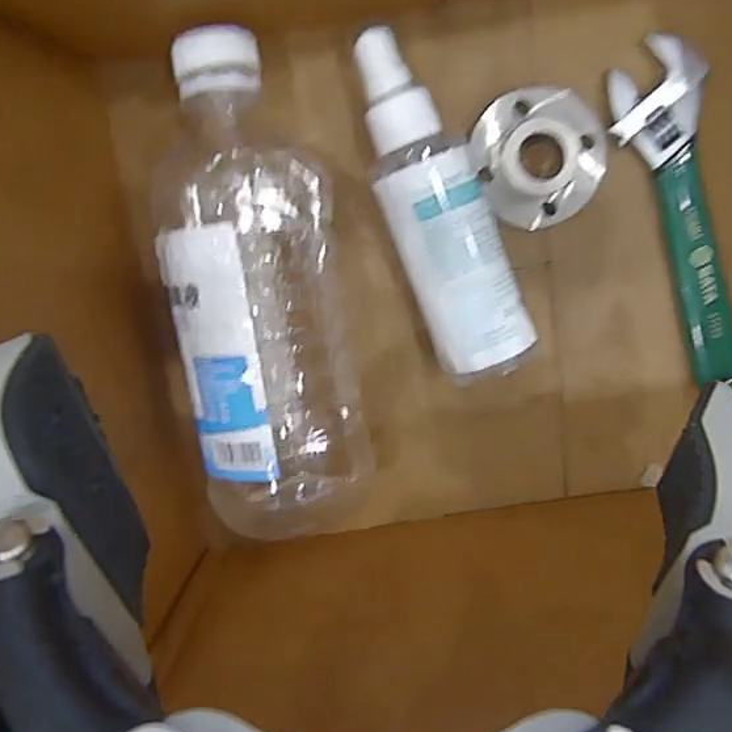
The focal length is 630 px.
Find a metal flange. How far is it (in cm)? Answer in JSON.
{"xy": [538, 156], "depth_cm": 25.9}
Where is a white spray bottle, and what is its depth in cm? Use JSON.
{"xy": [442, 221], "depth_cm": 23.5}
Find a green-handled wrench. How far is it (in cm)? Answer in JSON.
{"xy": [688, 236], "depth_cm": 26.0}
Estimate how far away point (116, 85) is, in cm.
26.0
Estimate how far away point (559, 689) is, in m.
0.19
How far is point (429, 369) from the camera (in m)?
0.28
